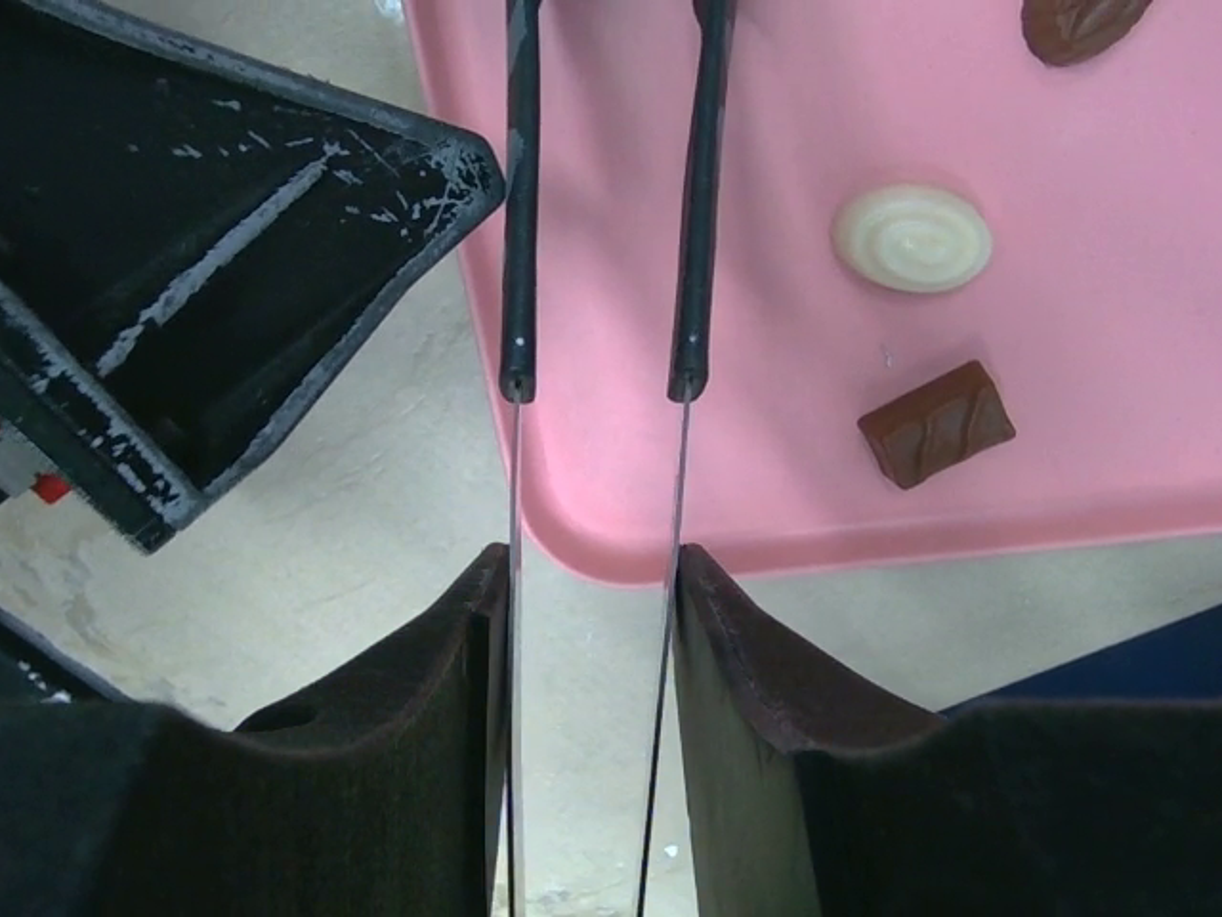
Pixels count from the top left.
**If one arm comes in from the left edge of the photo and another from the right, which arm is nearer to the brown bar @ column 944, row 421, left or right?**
Right

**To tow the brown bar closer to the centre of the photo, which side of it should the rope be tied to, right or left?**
Left

